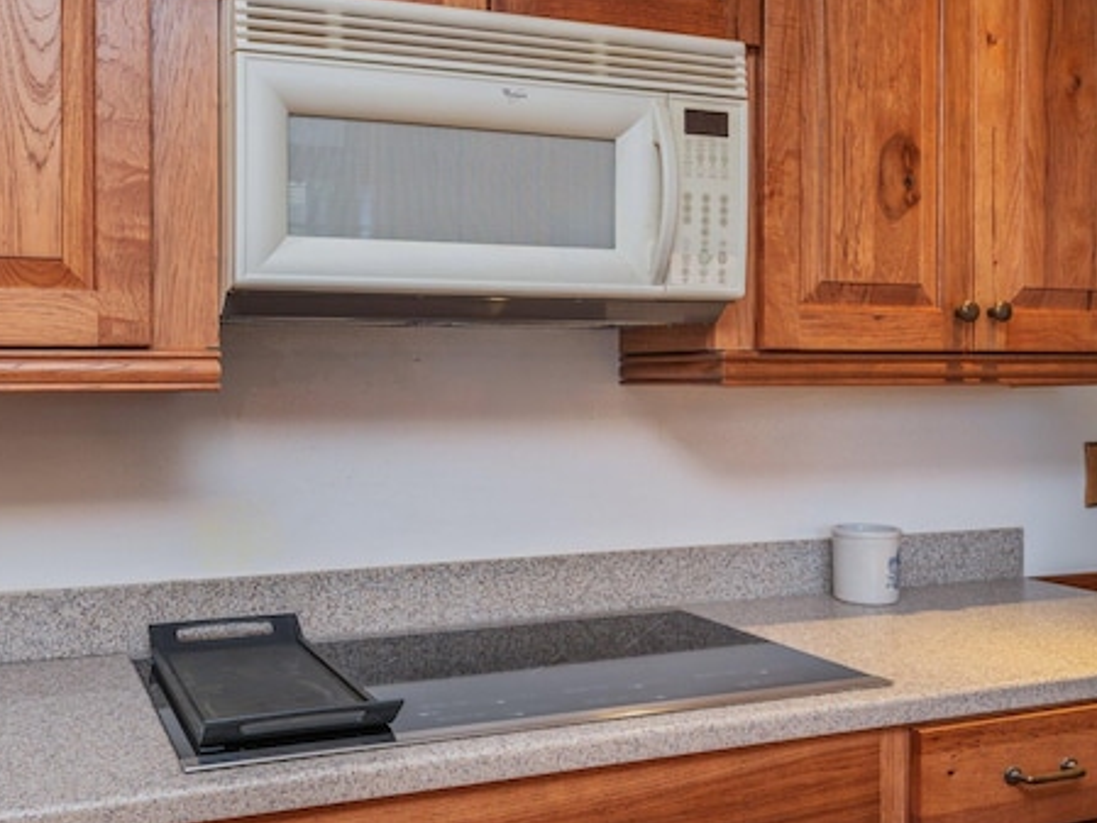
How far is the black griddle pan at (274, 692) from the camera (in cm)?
134.5
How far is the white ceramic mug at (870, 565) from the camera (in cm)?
189.8
